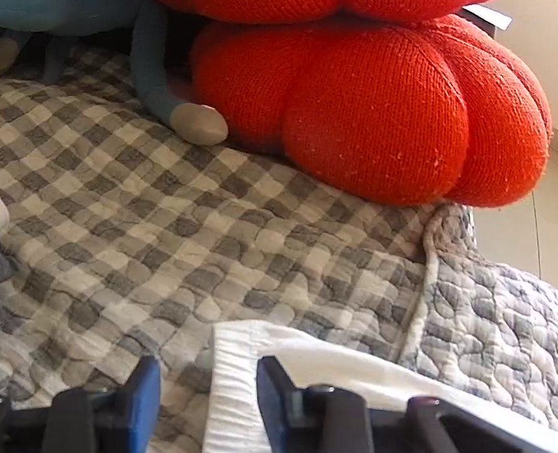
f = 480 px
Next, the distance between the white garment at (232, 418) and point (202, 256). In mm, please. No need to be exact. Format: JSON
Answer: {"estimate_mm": 121}
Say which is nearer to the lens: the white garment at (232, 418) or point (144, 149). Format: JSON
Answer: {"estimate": "white garment at (232, 418)"}
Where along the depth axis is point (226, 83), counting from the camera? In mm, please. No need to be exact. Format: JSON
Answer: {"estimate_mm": 372}
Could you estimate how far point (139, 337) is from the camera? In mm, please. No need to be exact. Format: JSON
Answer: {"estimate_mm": 227}
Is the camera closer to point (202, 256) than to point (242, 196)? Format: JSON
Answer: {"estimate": true}
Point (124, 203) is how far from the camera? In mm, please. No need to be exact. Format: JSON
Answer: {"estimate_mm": 311}
